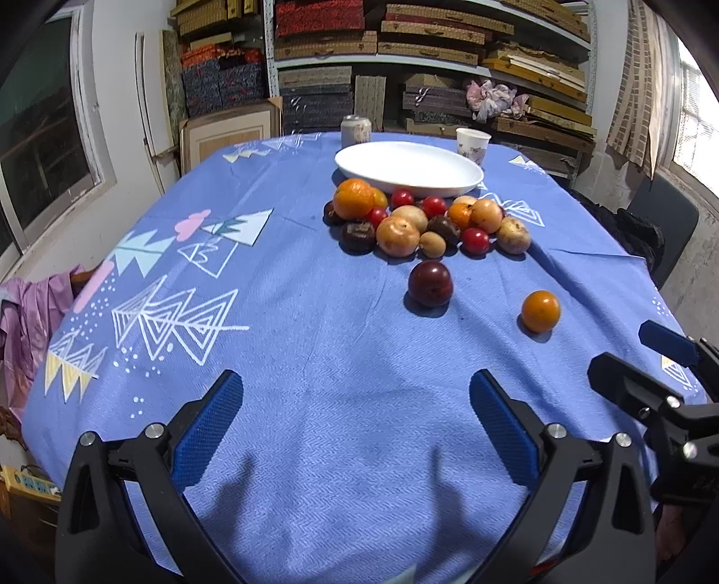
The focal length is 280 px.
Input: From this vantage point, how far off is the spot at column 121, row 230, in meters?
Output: The camera is 0.975 meters from the spot at column 121, row 230.
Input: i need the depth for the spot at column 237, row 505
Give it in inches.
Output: Roughly 4.7 inches.
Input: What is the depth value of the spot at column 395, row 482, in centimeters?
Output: It's about 13.7 centimeters away.
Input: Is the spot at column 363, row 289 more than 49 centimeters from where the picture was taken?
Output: nope
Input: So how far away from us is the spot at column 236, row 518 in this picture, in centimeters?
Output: Depth: 11.4 centimeters.
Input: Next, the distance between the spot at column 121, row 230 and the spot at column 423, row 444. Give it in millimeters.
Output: I get 1513 millimeters.
